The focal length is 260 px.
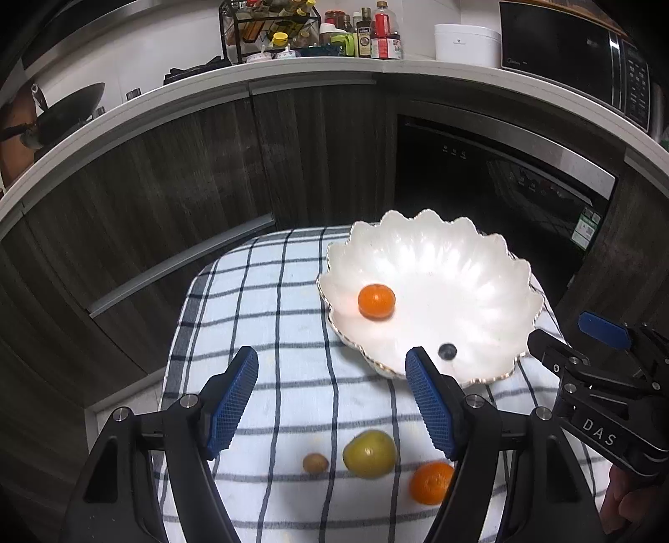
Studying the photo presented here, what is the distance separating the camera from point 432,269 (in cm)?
37.5

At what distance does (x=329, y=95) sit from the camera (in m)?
0.511

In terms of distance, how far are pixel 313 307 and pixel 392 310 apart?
0.108 meters

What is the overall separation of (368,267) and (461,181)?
407 millimetres

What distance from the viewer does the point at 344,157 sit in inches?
25.68

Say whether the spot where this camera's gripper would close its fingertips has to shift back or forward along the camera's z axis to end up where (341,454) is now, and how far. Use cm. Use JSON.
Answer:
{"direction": "forward", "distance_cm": 8.3}

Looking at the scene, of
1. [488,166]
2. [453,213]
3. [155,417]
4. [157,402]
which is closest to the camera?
[155,417]

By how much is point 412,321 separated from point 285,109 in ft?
1.715

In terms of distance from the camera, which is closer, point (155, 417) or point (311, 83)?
point (155, 417)

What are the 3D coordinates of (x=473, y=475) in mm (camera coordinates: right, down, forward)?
(36, 48, 44)

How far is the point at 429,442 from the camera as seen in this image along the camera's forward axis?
0.211 metres

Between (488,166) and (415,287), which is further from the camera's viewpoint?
(488,166)

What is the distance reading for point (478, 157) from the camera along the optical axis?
0.473 m

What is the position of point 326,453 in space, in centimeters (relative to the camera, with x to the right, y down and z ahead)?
(-0.5, 16.6, 21.4)

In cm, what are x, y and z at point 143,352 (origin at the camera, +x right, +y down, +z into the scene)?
(-58.1, 20.9, 61.8)

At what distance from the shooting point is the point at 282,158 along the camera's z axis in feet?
1.836

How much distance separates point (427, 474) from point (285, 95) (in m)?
0.687

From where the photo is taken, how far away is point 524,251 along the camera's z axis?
0.483m

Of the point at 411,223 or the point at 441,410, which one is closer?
the point at 441,410

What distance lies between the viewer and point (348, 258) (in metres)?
0.350

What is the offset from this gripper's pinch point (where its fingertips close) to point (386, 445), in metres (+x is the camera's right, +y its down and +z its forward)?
(0.047, 0.101, 0.054)

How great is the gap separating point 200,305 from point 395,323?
28.4 centimetres

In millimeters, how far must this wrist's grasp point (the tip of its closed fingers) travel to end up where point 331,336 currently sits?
188

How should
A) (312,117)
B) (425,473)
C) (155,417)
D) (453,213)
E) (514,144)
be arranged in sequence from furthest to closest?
(453,213), (312,117), (514,144), (425,473), (155,417)

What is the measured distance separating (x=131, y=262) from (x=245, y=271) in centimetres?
34.3

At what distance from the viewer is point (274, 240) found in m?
0.463

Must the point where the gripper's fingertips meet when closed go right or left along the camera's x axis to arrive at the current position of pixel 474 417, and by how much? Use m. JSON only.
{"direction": "right", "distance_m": 0.046}
